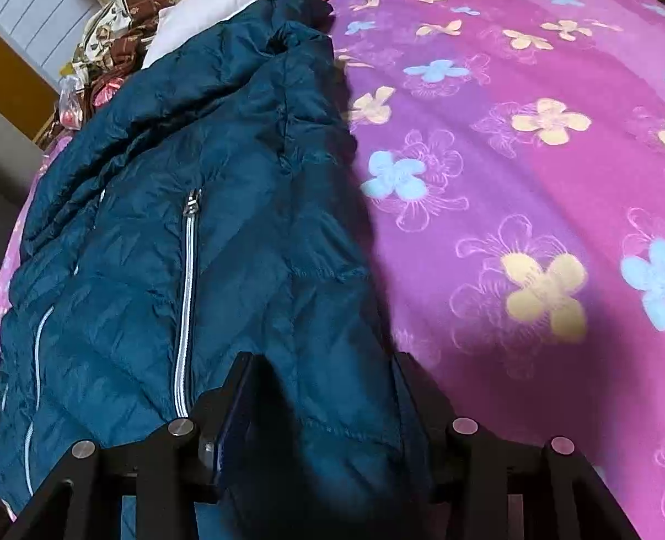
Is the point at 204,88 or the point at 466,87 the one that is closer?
the point at 466,87

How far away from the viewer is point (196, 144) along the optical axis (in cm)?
21.8

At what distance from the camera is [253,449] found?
0.101 metres

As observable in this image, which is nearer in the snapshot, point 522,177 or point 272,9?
point 522,177

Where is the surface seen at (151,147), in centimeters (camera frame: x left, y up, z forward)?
(17.3, 12.0, 28.0)

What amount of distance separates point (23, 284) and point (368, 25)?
514 millimetres

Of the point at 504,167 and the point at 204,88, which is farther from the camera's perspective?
the point at 204,88

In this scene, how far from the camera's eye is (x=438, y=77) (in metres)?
0.198

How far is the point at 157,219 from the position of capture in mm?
201

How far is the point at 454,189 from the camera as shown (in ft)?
0.497

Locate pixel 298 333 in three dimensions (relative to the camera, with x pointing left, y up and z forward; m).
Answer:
(0.012, -0.022, 0.117)

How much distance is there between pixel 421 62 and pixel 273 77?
0.110 metres

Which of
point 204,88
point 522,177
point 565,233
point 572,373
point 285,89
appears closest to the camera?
point 572,373

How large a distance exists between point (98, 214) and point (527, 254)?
338 mm

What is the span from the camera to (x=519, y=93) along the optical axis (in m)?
0.163

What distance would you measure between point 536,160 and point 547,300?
7.4cm

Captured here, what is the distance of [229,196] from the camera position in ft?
0.588

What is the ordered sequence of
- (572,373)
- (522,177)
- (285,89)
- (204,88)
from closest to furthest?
(572,373) < (522,177) < (285,89) < (204,88)

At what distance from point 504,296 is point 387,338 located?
49 mm

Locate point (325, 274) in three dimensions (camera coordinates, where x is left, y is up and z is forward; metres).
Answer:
(0.003, -0.002, 0.124)

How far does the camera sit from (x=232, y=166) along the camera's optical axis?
7.39 inches

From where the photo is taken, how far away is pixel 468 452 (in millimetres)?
67

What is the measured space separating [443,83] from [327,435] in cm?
21.4
